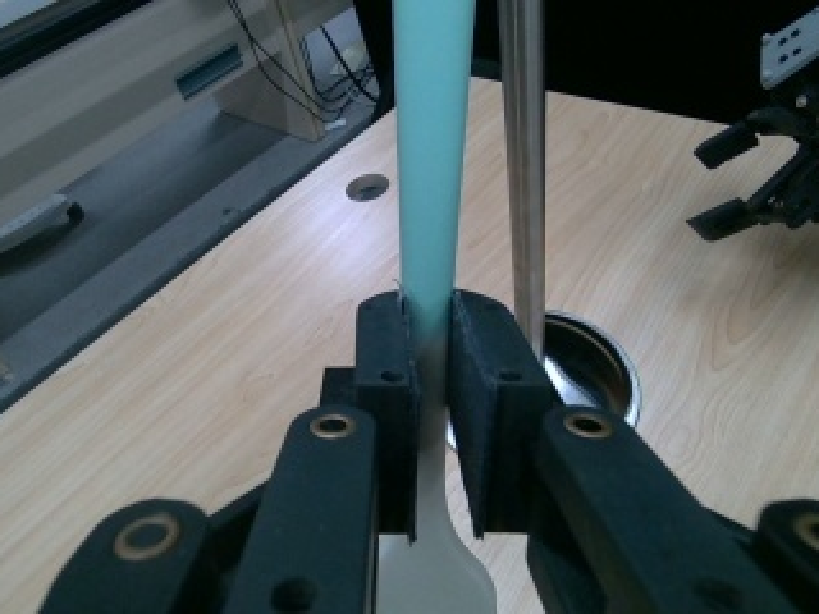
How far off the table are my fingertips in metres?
0.266

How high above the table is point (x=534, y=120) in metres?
0.221

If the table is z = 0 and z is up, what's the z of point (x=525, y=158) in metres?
0.203

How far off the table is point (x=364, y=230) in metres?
0.000

